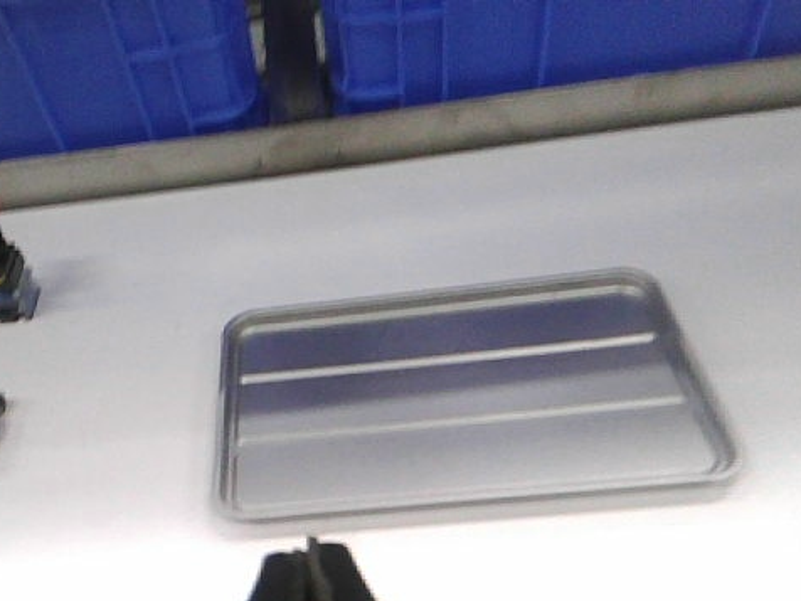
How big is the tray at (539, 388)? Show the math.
True span ≈ 23.5 cm
Opposite edges: (219, 416), (699, 373)
Span in pixels = √((699 - 219)² + (416 - 373)²) = 482 px
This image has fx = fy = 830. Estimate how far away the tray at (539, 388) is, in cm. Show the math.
Depth = focal length · true span / span in pixels = 830 · 23.5 / 482 = 40.5 cm
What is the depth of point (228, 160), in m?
0.587
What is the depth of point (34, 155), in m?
0.593
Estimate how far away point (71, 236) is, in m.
0.572
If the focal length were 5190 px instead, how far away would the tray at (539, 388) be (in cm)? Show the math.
Depth = focal length · true span / span in pixels = 5190 · 23.5 / 482 = 253.0 cm
